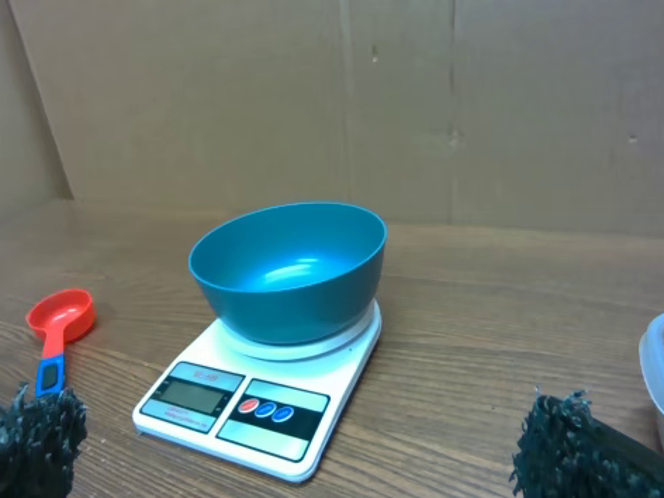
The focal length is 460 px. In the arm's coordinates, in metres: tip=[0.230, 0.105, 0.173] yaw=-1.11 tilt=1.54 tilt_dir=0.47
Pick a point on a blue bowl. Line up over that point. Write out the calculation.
Blue bowl: at (287, 262)
Where the gripper would land: below the picture
Offset right in the picture ≈ -0.040 m
Offset up in the picture ≈ 0.345 m
Picture right, in the arm's axes = (cos(yaw), sin(yaw)) = (cos(-1.11), sin(-1.11)) = (0.445, -0.896)
Picture up, in the arm's axes = (-sin(yaw), cos(yaw)) = (0.896, 0.445)
Move = offset right * picture right + offset up * picture up = -0.040 * (0.445, -0.896) + 0.345 * (0.896, 0.445) = (0.291, 0.189) m
Goal = tip + move = (0.230, 0.105) + (0.291, 0.189) = (0.521, 0.294) m
Length of the move = sqrt(0.291^2 + 0.189^2) = 0.347 m
Lined up before the move (within 0.02 m)? 0.347 >= 0.02, so no
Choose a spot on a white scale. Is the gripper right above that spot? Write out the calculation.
White scale: at (246, 400)
Where the gripper would land: below the picture
Offset right in the picture ≈ -0.068 m
Offset up in the picture ≈ 0.187 m
Picture right, in the arm's axes = (cos(yaw), sin(yaw)) = (cos(-1.11), sin(-1.11)) = (0.445, -0.896)
Picture up, in the arm's axes = (-sin(yaw), cos(yaw)) = (0.896, 0.445)
Move = offset right * picture right + offset up * picture up = -0.068 * (0.445, -0.896) + 0.187 * (0.896, 0.445) = (0.137, 0.144) m
Goal = tip + move = (0.230, 0.105) + (0.137, 0.144) = (0.367, 0.249) m
Length of the move = sqrt(0.137^2 + 0.144^2) = 0.199 m
Lined up (within 0.02 m)? 0.199 >= 0.02, so no
